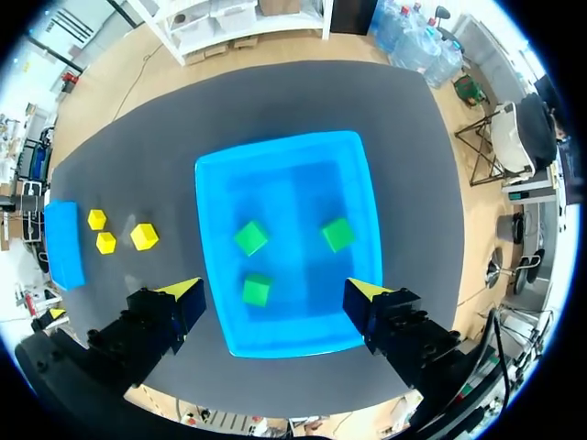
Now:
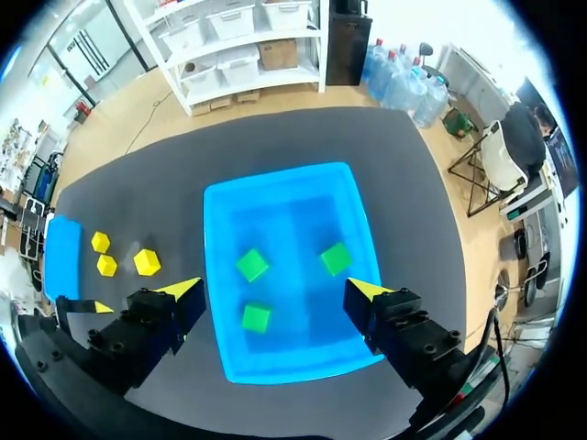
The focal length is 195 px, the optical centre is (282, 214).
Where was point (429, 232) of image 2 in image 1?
[435, 211]
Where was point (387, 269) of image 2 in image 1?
[389, 247]
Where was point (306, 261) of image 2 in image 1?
[307, 233]
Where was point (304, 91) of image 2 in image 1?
[307, 37]
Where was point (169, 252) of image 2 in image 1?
[166, 223]
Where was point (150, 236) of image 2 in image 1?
[146, 208]
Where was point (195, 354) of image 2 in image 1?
[200, 323]
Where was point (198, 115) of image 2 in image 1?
[192, 63]
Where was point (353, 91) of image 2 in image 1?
[360, 40]
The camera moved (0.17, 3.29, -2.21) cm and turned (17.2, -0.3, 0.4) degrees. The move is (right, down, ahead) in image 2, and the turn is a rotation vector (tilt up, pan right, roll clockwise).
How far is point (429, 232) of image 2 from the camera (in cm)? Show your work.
In image 1: (435, 211)
Lens distortion: too large to triangulate
Depth by eye ~ 24.2 cm
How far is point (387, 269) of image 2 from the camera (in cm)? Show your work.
In image 1: (389, 247)
Lens distortion: too large to triangulate
Depth by eye ~ 23.4 cm
